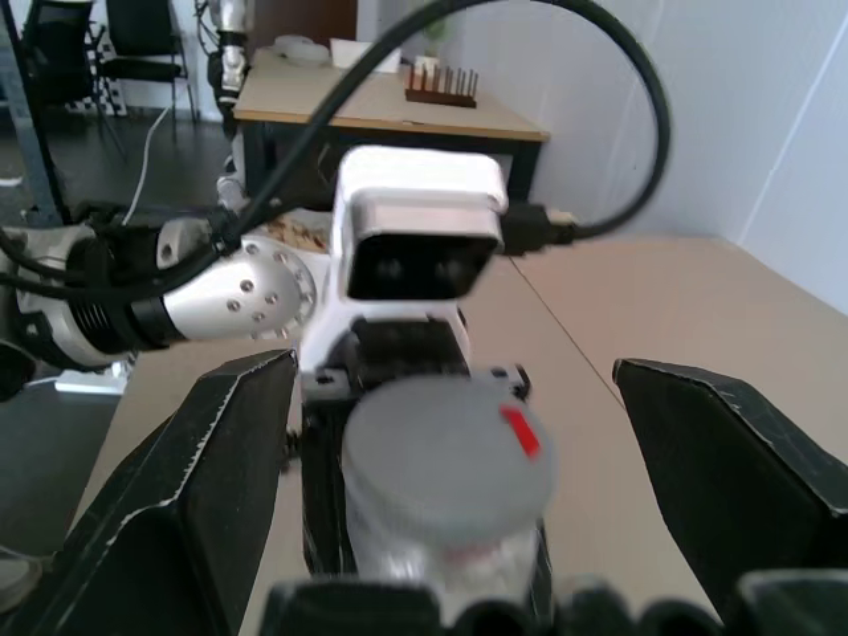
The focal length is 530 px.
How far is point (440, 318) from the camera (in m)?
0.173
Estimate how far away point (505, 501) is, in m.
0.101
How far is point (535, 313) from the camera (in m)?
0.569
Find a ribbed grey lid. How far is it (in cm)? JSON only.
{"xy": [448, 457], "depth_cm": 10.6}
